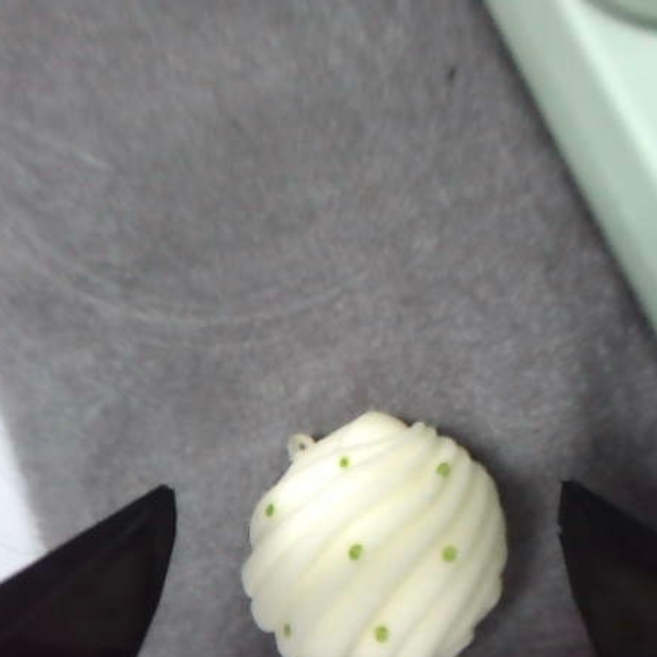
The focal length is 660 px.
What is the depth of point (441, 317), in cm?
17.0
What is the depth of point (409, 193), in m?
0.18
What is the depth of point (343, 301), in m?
0.17
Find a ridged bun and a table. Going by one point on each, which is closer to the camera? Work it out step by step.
Ridged bun: pixel (378, 548), depth ≈ 12.7 cm
Table: pixel (227, 235), depth ≈ 17.3 cm
Depths: 12.7 < 17.3
Closer to the camera: ridged bun
